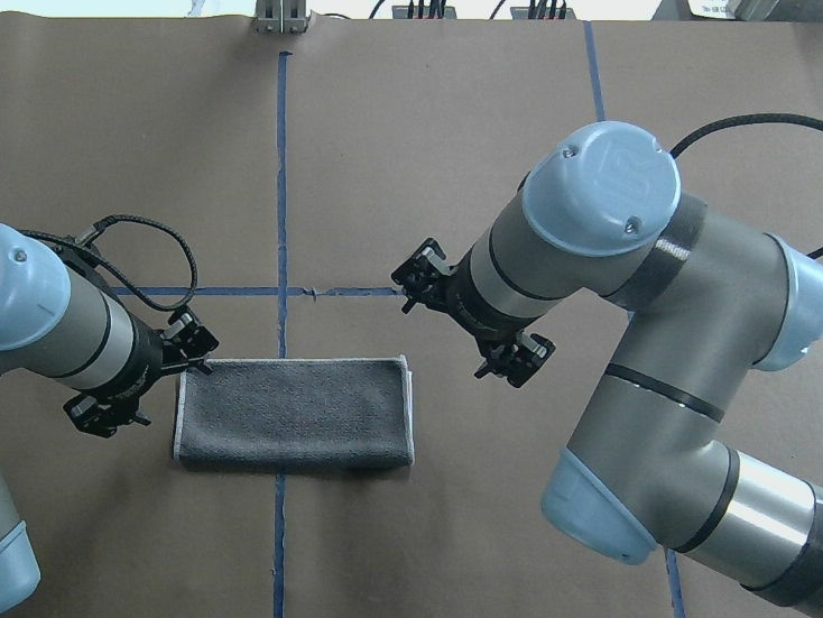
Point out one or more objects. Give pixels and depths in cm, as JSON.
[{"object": "aluminium frame post", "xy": [280, 7], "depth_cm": 99.2}]
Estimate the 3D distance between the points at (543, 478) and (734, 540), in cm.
35.4
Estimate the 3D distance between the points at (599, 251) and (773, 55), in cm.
80.6
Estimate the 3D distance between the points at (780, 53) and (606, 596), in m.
0.762
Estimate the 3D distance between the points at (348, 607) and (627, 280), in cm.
44.2
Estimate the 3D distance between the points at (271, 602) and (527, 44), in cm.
77.8
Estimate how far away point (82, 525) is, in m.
0.800
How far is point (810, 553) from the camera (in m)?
0.459
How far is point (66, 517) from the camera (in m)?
0.805
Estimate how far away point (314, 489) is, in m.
0.820
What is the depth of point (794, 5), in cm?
109.3
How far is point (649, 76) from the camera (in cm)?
101.2
